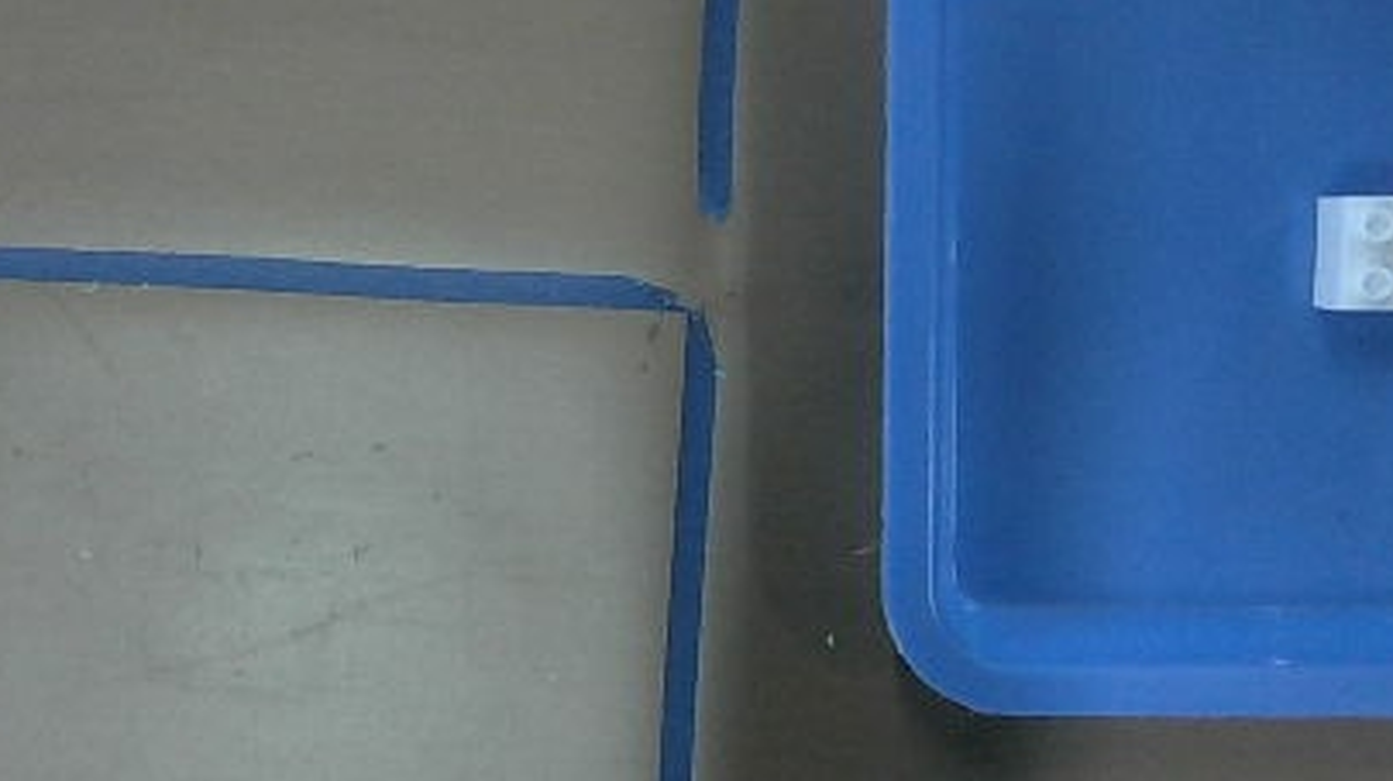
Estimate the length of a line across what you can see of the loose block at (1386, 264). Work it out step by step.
Actual size ≈ 3.1 cm
Endpoints: (1386, 197), (1386, 311)
Size in pixels = 311 - 197 = 114 px
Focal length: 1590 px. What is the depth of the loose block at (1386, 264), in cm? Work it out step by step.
Depth = focal length × actual size / size in pixels = 1590 × 3.1 / 114 = 43.2 cm
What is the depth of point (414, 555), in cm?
49.2
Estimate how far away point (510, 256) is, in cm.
48.1
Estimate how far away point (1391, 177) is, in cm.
46.2
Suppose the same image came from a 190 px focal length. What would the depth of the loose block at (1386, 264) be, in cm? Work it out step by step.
Depth = focal length × actual size / size in pixels = 190 × 3.1 / 114 = 5.2 cm
